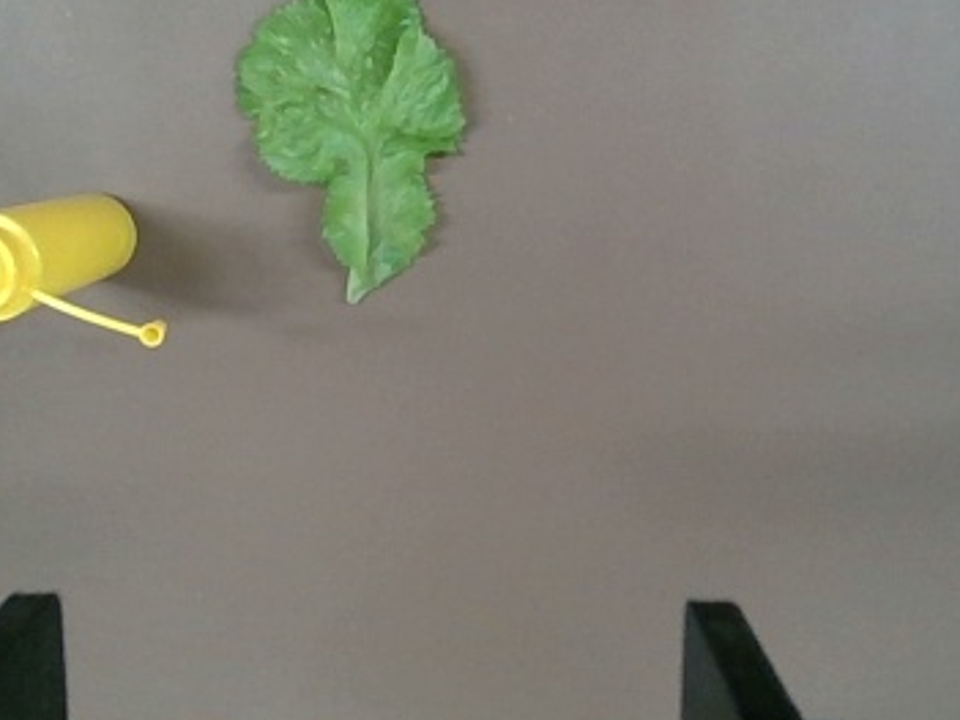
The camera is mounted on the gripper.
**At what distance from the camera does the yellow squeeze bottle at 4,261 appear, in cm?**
Roughly 44.2 cm.

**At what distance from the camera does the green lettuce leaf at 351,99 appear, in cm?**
Roughly 56.5 cm.

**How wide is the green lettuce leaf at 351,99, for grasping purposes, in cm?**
Approximately 10.9 cm.

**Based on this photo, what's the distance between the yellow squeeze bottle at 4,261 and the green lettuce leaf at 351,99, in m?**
About 0.200 m apart.

